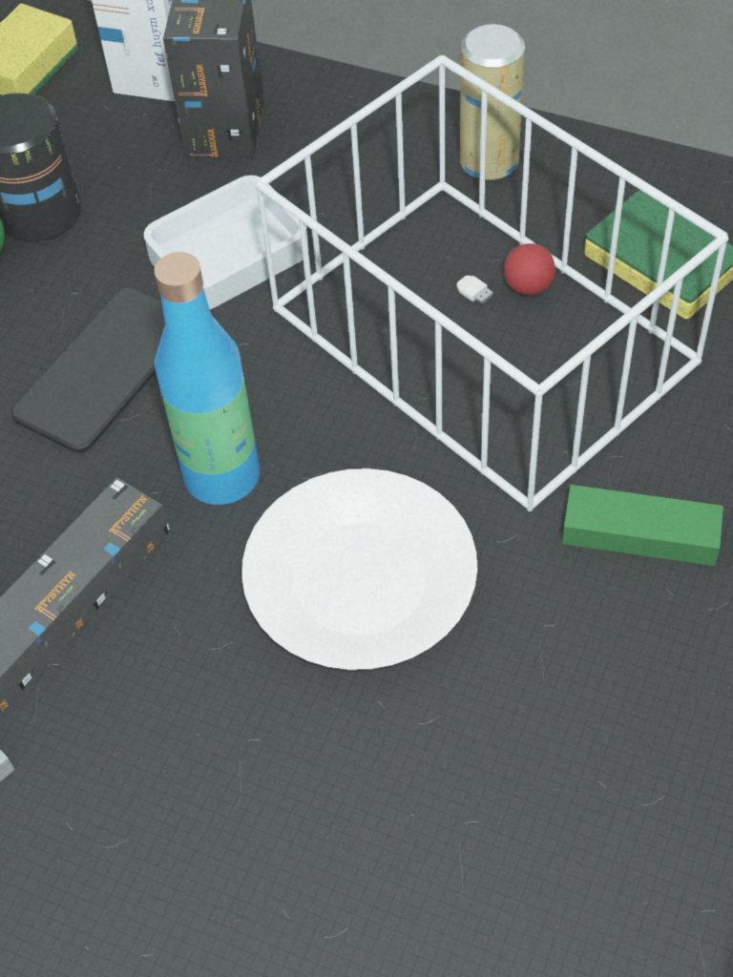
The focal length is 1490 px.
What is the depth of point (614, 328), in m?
1.036
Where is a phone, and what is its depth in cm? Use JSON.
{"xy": [95, 373], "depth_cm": 121.4}
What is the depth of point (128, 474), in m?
1.165
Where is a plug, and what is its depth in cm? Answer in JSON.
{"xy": [474, 289], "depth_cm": 124.8}
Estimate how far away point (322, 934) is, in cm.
95.1
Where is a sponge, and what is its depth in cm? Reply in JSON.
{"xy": [647, 250], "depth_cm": 124.0}
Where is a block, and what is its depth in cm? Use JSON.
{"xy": [643, 525], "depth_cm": 108.9}
